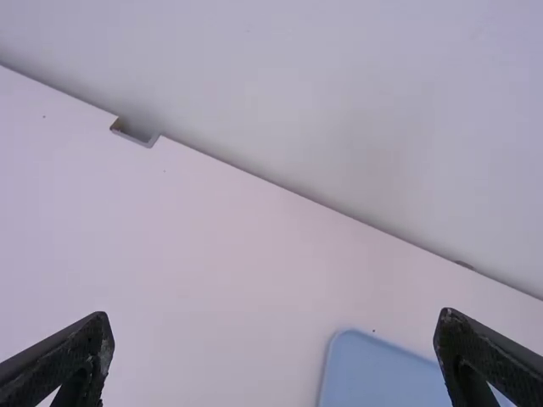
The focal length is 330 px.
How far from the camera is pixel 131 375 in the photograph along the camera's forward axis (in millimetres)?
331

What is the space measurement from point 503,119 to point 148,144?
44.9cm

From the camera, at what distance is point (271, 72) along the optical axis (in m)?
0.391

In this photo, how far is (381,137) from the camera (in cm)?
42.1

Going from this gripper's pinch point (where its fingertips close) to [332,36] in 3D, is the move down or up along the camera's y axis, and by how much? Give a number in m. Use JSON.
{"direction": "up", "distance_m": 0.212}

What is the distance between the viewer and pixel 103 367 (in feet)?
0.298

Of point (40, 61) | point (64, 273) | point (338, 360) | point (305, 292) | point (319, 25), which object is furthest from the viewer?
point (40, 61)

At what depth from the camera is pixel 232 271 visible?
0.420m

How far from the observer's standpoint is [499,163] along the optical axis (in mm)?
406

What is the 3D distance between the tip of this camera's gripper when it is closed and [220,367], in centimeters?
30.5

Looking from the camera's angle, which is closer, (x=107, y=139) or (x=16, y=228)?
(x=16, y=228)

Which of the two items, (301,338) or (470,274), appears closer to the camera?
(301,338)

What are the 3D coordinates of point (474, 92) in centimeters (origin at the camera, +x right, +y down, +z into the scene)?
(21.4, -12.1, 34.8)

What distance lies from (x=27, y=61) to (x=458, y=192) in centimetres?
64.3

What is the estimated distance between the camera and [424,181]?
45.8 cm

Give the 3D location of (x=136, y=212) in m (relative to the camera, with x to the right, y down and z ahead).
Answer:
(-0.173, 0.006, 0.420)

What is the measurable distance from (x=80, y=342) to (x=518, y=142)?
0.457 metres

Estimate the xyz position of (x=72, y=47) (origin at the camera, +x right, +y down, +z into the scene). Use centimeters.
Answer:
(-26.7, -21.3, 43.9)

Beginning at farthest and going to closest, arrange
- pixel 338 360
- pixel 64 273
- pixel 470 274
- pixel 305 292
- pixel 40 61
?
pixel 470 274 > pixel 40 61 > pixel 305 292 > pixel 338 360 > pixel 64 273

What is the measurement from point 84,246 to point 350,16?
14.87 inches

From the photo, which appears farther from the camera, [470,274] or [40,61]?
[470,274]

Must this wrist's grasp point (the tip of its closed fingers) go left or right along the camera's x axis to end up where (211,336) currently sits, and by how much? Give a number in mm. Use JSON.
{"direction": "left", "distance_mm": 69}

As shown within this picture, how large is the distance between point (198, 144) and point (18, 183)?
0.237 meters

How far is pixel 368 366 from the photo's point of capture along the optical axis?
0.409m

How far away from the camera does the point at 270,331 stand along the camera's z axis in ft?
1.302

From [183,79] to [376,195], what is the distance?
1.045 feet

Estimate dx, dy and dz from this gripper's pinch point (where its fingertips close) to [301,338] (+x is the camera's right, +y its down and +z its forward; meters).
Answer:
(0.035, 0.125, 0.309)
